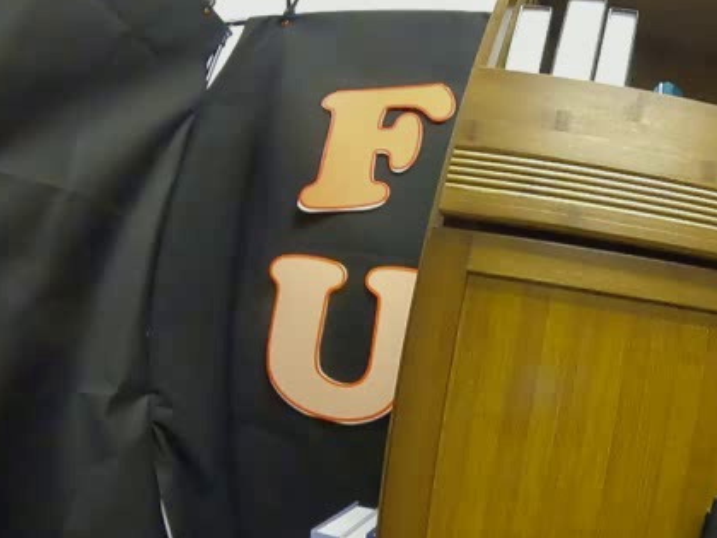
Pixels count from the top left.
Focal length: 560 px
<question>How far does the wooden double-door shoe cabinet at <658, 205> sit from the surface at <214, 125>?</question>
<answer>I'd say 95.5 cm.</answer>
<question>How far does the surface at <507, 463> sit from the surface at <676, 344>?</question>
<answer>I'd say 14.6 cm.</answer>
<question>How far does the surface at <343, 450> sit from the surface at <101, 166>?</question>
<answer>I'd say 69.8 cm.</answer>
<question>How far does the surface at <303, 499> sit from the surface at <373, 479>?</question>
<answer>I'd say 15.4 cm.</answer>
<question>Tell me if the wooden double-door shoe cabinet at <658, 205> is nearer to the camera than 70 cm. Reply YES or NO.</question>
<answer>YES</answer>
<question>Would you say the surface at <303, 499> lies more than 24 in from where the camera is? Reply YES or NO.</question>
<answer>YES</answer>
